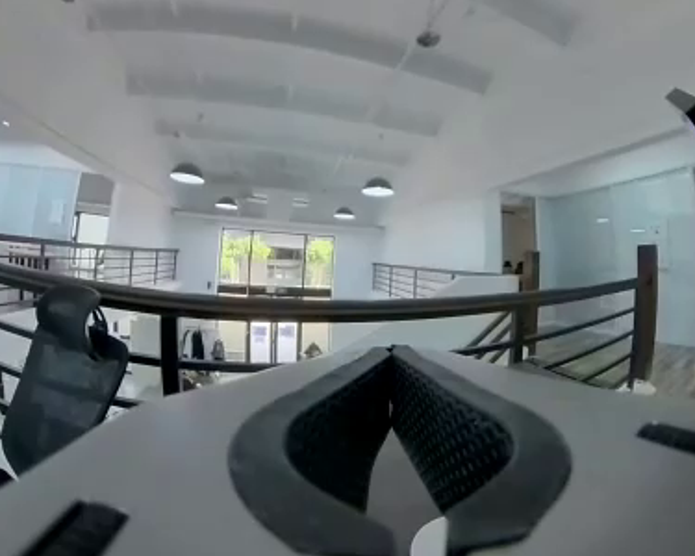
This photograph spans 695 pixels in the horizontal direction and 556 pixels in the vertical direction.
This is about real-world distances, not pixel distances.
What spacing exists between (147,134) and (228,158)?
6.590ft

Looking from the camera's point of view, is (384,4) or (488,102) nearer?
(384,4)

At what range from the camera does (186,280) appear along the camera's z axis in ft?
24.521

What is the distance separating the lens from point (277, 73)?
3733mm

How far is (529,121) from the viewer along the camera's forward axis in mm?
2810

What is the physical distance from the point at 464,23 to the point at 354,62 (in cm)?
169.7

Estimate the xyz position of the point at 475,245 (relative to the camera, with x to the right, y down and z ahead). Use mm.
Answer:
(2253, -510, 4614)

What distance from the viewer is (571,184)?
3.791 meters

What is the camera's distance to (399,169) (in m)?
6.773

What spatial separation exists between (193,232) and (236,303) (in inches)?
298.35

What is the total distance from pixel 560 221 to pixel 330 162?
218.58 inches

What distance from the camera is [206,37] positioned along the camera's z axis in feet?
9.474

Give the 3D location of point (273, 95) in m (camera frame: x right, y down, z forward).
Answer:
(-1.447, -3.155, 4.290)

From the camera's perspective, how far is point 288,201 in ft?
24.871

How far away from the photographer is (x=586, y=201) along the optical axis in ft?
12.783

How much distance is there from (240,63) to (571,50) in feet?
15.623

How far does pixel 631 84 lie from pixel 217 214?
8.617 m

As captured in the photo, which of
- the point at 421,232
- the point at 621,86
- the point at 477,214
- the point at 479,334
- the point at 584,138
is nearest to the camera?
the point at 621,86

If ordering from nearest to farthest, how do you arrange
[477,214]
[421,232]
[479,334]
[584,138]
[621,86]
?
[621,86] → [584,138] → [479,334] → [477,214] → [421,232]

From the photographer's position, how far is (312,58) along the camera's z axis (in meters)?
3.279

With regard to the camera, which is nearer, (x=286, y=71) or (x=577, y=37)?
(x=577, y=37)

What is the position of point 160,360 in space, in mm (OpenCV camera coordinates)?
(-693, 330, 996)

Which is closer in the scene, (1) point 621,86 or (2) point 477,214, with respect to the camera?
(1) point 621,86
